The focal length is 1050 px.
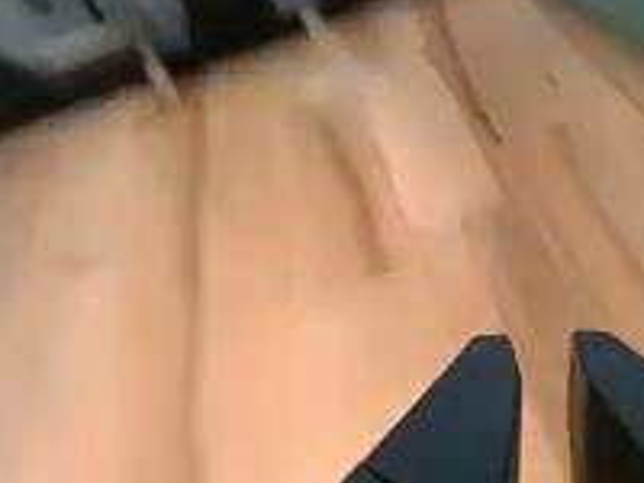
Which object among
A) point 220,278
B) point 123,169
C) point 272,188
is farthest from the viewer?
point 123,169

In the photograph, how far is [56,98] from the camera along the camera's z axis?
717 millimetres

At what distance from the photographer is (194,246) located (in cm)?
49.2

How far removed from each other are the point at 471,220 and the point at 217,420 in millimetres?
131

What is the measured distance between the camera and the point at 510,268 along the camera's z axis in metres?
0.387

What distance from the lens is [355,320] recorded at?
394 millimetres

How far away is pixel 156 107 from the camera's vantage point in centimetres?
67.5

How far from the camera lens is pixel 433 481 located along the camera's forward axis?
0.237 ft

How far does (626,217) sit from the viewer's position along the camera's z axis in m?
0.388

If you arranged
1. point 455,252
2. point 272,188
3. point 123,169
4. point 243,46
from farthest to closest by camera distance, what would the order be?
point 243,46 > point 123,169 > point 272,188 > point 455,252

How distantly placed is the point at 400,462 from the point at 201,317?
36.5cm

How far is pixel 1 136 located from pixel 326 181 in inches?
12.47

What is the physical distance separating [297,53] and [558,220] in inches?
12.37

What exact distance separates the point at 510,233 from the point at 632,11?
14.6 centimetres

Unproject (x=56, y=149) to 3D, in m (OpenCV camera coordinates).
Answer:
(-0.162, -0.058, 0.673)

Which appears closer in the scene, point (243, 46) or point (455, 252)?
point (455, 252)

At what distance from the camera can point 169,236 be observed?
1.680ft

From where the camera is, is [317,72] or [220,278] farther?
[317,72]

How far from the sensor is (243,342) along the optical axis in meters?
0.408

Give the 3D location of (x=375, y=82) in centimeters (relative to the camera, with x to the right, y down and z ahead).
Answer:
(3.1, -9.0, 58.7)

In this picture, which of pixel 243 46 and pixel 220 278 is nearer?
pixel 220 278

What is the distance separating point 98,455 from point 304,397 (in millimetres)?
77

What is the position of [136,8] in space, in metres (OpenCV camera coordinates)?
(-0.125, -0.161, 0.732)
